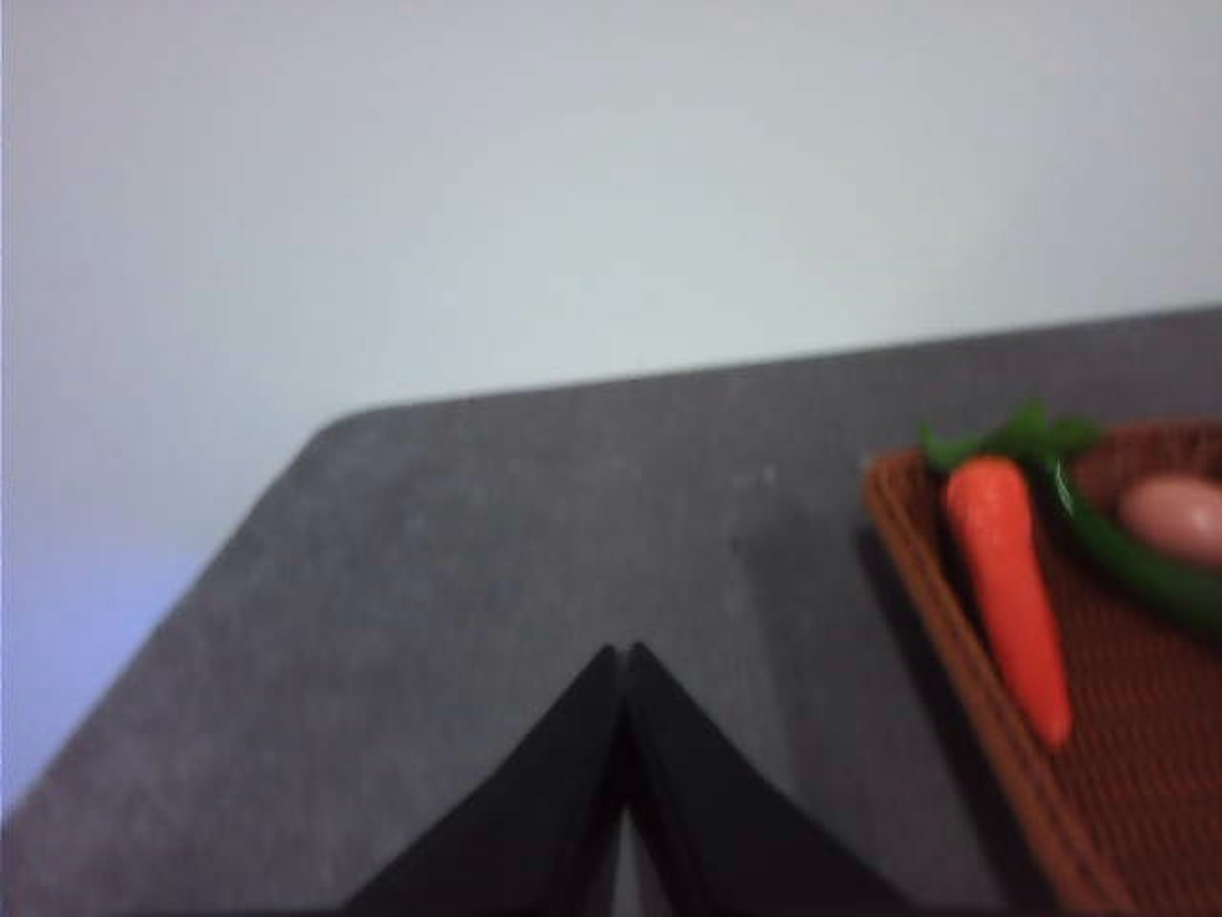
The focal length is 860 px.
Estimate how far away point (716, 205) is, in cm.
68.4
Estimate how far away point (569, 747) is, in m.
0.092
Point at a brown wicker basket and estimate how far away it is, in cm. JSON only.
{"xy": [1117, 812], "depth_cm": 30.7}
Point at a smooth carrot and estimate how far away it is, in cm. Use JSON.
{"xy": [986, 488], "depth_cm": 39.7}
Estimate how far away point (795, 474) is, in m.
0.572
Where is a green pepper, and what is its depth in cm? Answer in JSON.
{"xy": [1180, 591], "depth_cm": 37.0}
